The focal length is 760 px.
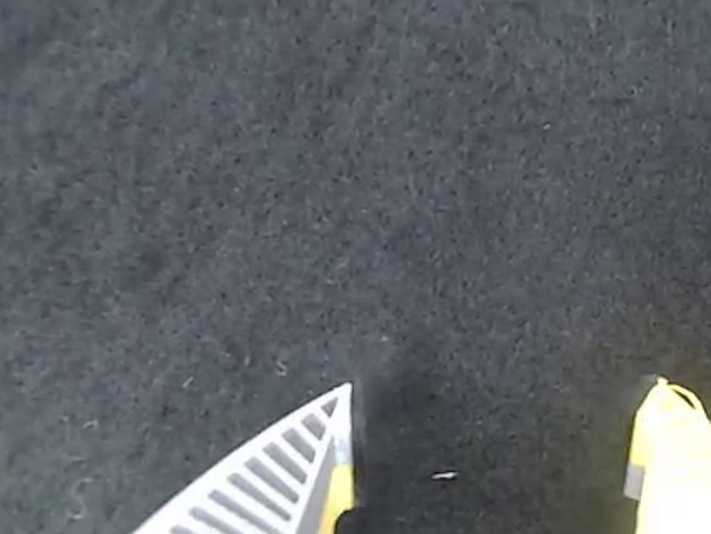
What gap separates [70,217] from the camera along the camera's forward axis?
141mm

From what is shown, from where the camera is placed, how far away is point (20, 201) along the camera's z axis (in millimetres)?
141

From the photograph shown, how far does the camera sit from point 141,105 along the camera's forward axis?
0.474 ft

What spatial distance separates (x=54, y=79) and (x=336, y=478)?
8.9 cm

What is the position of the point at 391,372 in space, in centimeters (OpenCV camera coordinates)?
(0.7, 2.0, 14.2)

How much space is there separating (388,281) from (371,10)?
5.3 centimetres

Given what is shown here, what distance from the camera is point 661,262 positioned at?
0.149 m

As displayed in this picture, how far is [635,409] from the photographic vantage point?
145 millimetres

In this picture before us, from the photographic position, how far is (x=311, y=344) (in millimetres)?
142

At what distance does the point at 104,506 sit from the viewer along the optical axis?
5.33 inches

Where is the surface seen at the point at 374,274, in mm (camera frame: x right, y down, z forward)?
(4, 1, 144)

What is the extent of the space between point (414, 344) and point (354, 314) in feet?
0.042

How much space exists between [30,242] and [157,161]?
0.026 meters

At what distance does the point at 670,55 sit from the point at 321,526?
0.116 meters

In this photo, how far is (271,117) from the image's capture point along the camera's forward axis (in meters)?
0.146

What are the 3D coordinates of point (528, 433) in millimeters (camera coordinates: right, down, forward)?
(33, 32, 143)

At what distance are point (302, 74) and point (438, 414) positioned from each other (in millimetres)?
70

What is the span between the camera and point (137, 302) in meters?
0.140
